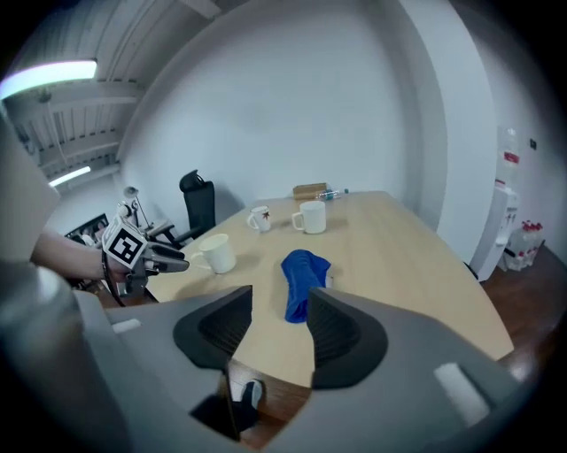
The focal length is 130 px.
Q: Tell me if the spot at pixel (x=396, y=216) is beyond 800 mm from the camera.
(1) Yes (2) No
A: (2) No
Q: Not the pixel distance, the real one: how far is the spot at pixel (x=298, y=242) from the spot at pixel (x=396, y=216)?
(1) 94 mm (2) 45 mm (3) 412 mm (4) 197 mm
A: (3) 412 mm
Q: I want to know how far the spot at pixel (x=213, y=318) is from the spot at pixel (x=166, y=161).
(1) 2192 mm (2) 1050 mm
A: (1) 2192 mm
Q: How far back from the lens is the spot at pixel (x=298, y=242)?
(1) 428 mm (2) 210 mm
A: (1) 428 mm
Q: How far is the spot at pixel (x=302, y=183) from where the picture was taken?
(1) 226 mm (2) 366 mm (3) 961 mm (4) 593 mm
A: (3) 961 mm
